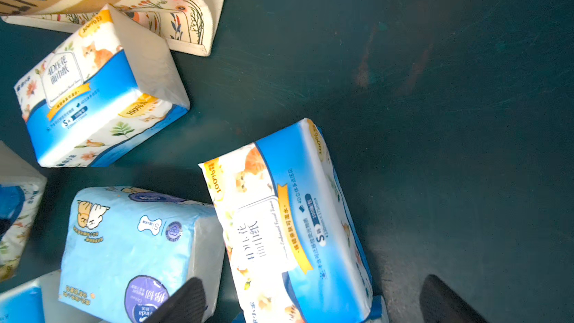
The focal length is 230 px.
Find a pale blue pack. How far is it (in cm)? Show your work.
Position in the image: (143, 237)
Endpoints: (65, 247), (220, 273)
Apparent size = √((220 - 65)² + (273 - 247)²) = 157 px
Real size ≈ 14.0 cm
Depth = focal length × real size / apparent size = 230 × 14.0 / 157 = 20.5 cm
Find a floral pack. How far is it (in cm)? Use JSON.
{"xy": [102, 94], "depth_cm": 20.0}
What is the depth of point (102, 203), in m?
0.21
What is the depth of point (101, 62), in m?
0.20
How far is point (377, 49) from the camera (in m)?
0.22
